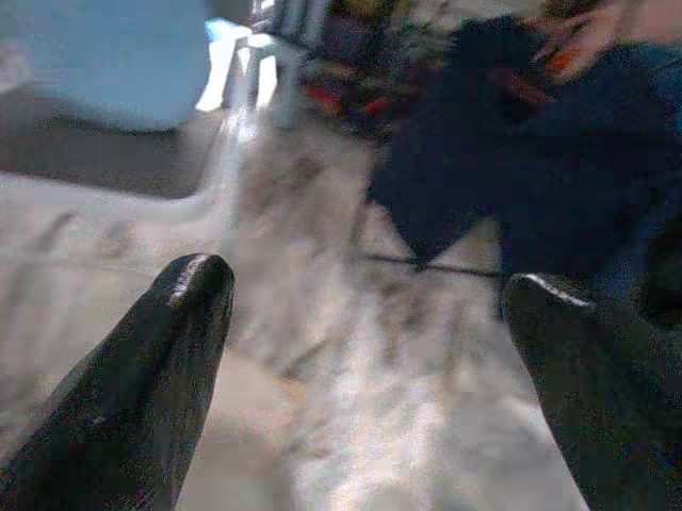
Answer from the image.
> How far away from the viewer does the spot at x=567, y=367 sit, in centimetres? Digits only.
7.9
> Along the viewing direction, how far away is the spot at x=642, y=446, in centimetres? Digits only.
6.1
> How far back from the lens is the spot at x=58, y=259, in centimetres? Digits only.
94.3
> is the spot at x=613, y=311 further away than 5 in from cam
no
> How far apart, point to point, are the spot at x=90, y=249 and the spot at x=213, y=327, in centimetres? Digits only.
105.8
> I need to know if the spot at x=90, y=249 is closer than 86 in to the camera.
yes
